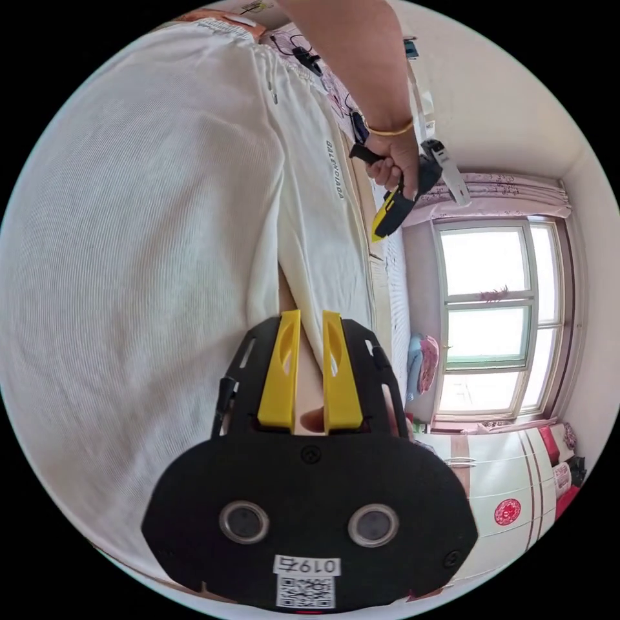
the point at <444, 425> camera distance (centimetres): 222.8
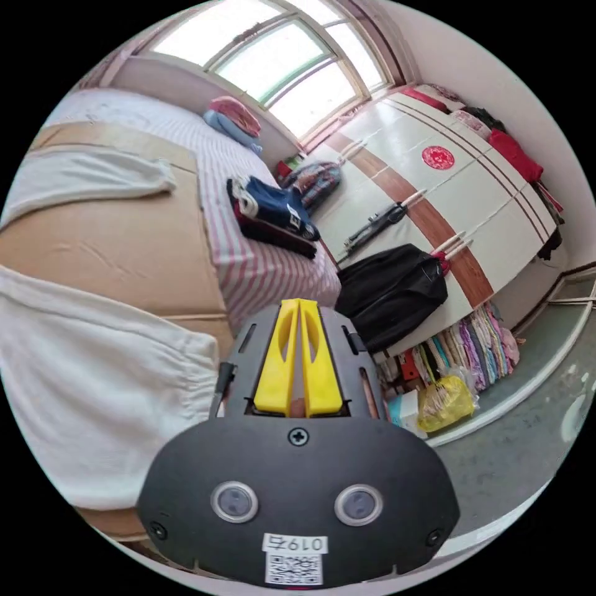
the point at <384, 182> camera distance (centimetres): 144.1
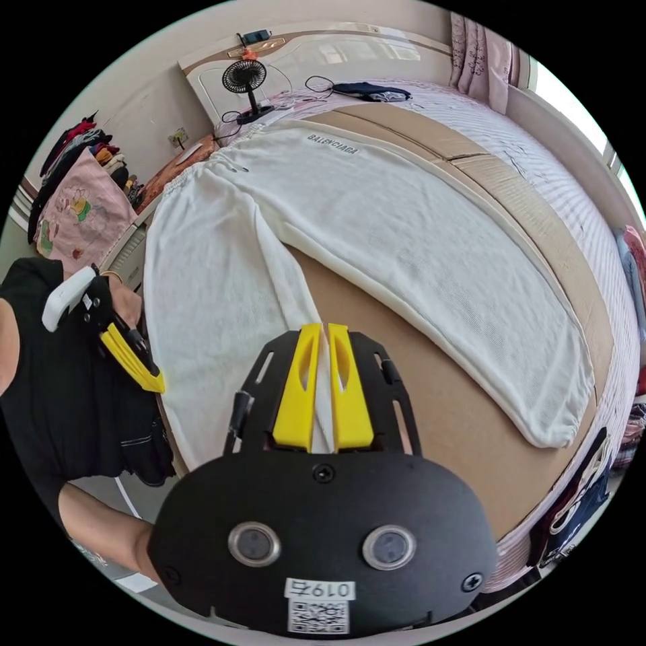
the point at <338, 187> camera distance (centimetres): 30.9
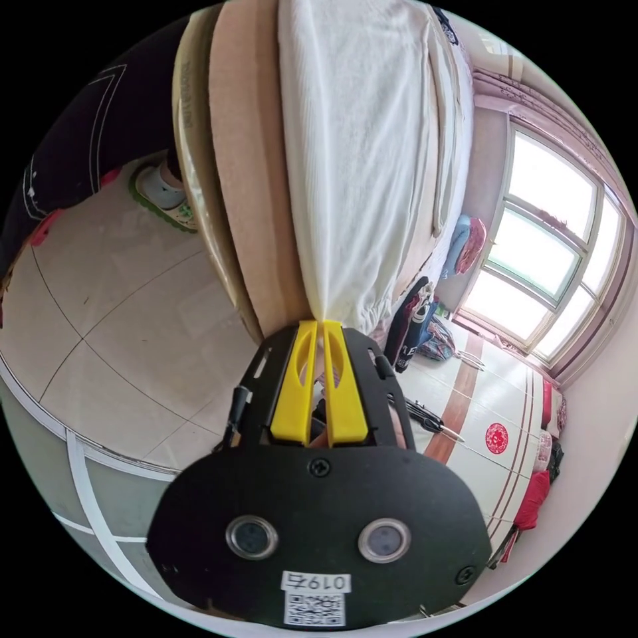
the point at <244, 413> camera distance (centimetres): 6.5
